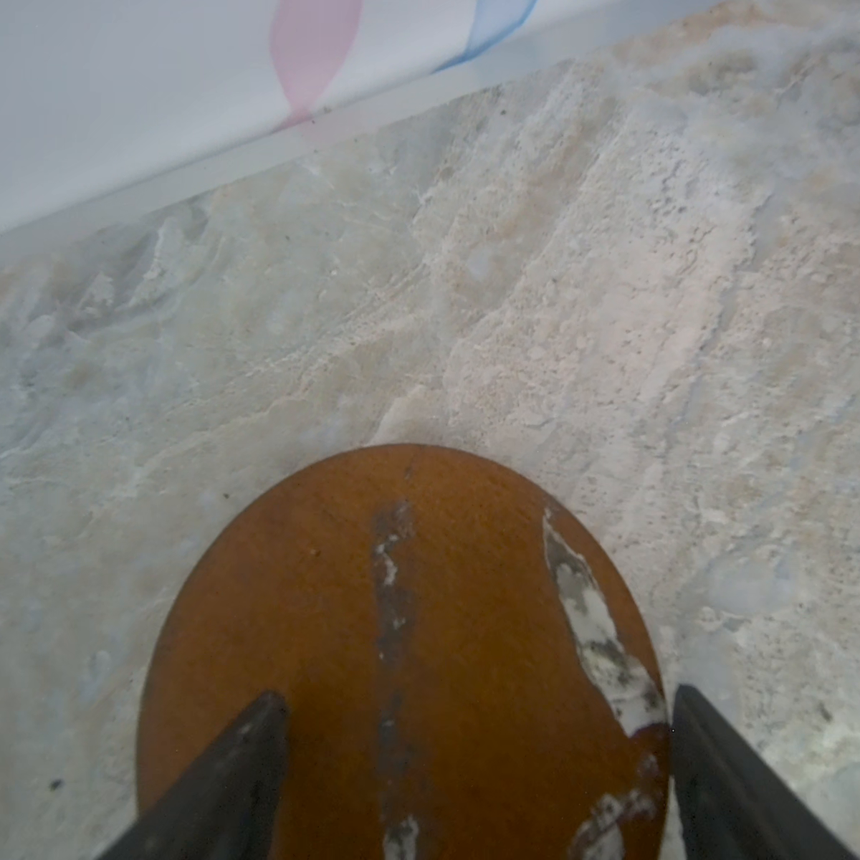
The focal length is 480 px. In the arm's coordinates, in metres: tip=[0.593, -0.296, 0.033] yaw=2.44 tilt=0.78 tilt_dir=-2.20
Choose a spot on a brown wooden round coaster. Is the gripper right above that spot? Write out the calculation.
Brown wooden round coaster: pixel (405, 593)
Where the gripper would land: (470, 710)
Offset right in the picture ≈ -0.011 m
Offset up in the picture ≈ 0.021 m
Picture right, in the arm's axes = (cos(yaw), sin(yaw)) = (cos(2.44), sin(2.44)) = (-0.764, 0.645)
Picture up, in the arm's axes = (-sin(yaw), cos(yaw)) = (-0.645, -0.764)
Move = offset right × picture right + offset up × picture up = -0.011 × (-0.764, 0.645) + 0.021 × (-0.645, -0.764) = (-0.005, -0.023) m
Goal = tip + move = (0.593, -0.296) + (-0.005, -0.023) = (0.588, -0.319) m
Length of the move = √((-0.005)² + (-0.023)²) = 0.024 m
Lined up (within 0.02 m)? 0.024 ≥ 0.02, so no
